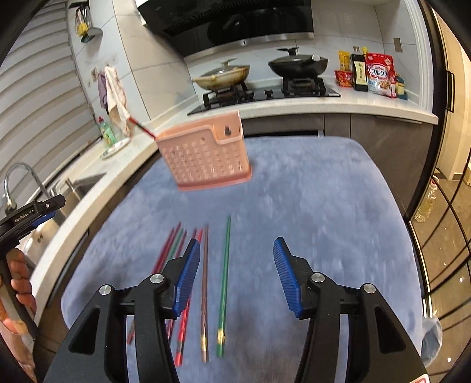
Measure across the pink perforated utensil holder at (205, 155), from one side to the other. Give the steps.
Real span ≈ 16.2 cm
Edge pixels: (192, 120), (209, 188)
Span in pixels = sqrt((209 - 192)^2 + (188 - 120)^2) = 70 px
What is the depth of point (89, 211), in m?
0.410
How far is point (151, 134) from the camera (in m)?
0.348
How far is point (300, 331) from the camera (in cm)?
16.8
